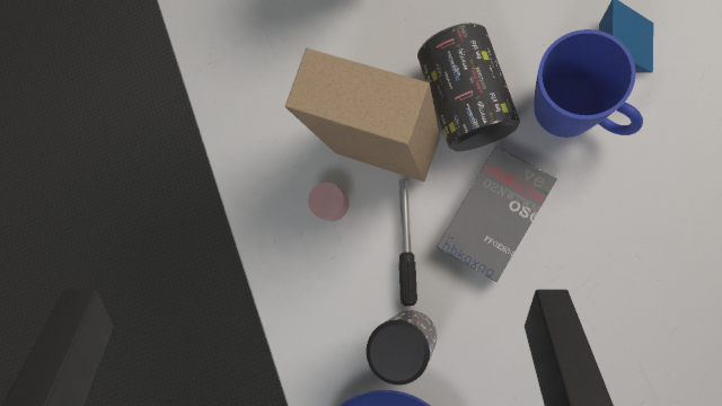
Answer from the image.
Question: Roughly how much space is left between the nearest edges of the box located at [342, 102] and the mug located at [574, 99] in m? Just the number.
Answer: 0.094

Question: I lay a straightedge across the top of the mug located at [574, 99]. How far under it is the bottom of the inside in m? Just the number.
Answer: 0.098

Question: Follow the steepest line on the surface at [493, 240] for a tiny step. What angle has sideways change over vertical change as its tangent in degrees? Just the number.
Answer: 90

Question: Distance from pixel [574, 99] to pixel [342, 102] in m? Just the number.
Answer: 0.280

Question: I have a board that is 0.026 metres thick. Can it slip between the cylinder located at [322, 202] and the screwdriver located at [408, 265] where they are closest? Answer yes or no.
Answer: Yes

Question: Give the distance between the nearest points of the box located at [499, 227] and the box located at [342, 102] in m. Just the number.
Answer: 0.047

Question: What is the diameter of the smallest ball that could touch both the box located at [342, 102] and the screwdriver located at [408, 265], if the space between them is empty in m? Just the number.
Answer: 0.005

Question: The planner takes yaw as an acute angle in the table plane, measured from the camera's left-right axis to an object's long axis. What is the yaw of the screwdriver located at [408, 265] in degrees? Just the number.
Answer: 88

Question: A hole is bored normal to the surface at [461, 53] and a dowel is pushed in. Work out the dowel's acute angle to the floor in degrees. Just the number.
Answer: 86

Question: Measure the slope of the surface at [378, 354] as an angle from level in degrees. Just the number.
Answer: 0

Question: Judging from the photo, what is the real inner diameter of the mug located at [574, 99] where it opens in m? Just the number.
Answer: 0.074

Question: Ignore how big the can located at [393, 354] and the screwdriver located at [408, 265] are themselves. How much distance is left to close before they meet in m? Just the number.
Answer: 0.005

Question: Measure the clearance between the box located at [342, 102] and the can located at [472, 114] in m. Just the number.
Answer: 0.004

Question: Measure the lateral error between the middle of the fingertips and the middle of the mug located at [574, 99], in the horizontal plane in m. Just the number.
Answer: 0.230

